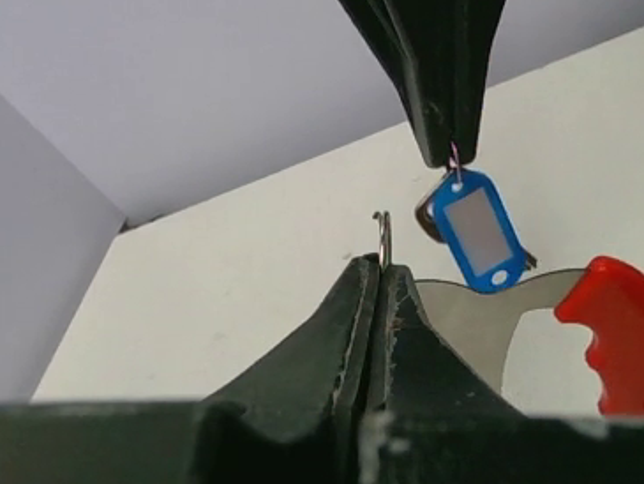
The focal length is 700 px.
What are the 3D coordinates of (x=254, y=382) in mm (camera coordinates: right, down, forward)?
(-8, 17, 87)

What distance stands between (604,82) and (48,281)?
26.01 inches

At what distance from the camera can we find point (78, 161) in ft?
3.06

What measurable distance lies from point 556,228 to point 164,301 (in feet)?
1.42

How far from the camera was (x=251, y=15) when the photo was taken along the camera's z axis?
745mm

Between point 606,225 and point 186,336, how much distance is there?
411 millimetres

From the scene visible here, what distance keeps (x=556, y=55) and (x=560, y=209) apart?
26.8 cm

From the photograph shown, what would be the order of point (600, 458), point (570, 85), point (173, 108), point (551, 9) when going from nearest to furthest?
1. point (600, 458)
2. point (570, 85)
3. point (551, 9)
4. point (173, 108)

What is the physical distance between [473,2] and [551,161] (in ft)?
1.41

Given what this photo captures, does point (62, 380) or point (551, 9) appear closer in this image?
point (551, 9)

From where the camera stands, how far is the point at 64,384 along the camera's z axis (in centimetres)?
76.6

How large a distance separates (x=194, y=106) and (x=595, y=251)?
529 millimetres

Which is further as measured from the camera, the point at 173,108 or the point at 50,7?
the point at 173,108

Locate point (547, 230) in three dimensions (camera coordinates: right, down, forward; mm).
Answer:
(174, -9, 521)

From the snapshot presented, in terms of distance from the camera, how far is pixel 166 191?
949 mm

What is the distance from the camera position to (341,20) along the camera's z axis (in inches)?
28.90

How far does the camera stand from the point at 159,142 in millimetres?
891

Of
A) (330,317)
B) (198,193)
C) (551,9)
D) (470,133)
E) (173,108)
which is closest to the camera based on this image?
(330,317)

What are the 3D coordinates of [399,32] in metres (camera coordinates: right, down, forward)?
(0.020, -0.055, 0.177)

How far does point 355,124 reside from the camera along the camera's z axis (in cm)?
82.3

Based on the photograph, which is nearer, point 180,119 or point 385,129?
point 385,129

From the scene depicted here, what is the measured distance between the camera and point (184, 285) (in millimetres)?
768

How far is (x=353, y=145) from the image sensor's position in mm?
769
